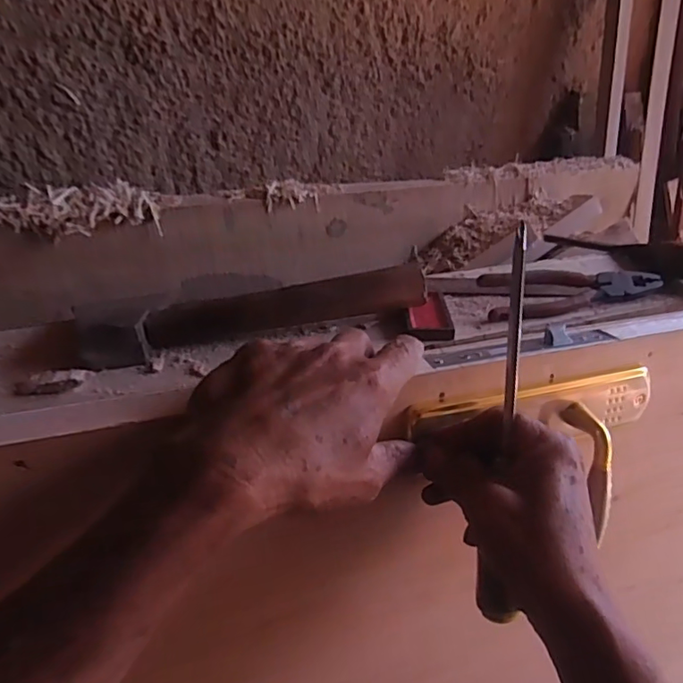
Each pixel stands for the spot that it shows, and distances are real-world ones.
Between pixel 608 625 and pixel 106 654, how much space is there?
0.22 metres

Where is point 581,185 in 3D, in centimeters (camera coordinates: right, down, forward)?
(42.0, -26.1, 95.1)

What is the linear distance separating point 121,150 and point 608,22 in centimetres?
90.0

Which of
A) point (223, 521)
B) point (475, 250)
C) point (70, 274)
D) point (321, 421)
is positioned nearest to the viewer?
point (223, 521)

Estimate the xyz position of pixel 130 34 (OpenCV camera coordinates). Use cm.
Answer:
(-28.0, -42.2, 97.0)

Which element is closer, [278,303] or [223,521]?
[223,521]

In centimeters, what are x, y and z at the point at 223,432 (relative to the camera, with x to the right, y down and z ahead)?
(-4.9, 4.3, 25.6)

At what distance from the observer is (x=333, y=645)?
1.218 feet

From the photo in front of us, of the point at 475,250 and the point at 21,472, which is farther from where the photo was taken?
the point at 475,250

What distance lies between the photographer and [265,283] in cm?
83.7

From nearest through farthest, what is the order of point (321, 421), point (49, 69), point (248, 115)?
point (321, 421)
point (49, 69)
point (248, 115)

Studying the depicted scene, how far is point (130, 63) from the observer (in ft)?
3.23

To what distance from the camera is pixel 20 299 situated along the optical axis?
29.55 inches

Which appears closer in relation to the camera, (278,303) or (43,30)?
(278,303)

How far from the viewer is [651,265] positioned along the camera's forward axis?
0.59m

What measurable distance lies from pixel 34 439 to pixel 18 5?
833 millimetres

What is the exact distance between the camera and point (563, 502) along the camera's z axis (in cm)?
25.8

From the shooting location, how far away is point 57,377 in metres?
0.43

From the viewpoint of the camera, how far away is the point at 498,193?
3.020 ft

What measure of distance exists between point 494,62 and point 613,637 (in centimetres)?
115.0

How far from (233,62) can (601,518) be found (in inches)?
36.68

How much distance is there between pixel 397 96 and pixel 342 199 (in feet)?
1.29

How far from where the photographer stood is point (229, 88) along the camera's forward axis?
40.70 inches
